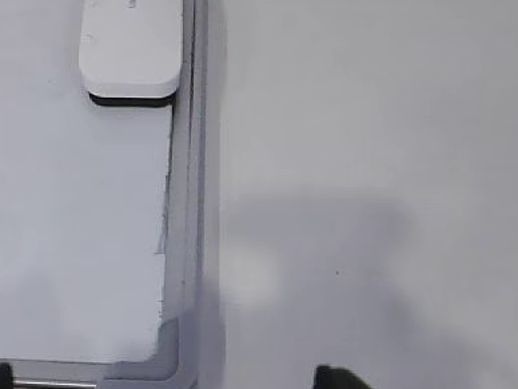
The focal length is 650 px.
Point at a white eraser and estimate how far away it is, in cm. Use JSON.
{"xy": [131, 42], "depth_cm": 39.9}
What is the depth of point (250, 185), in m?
0.39
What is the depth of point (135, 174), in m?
0.38
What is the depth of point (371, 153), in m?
0.40
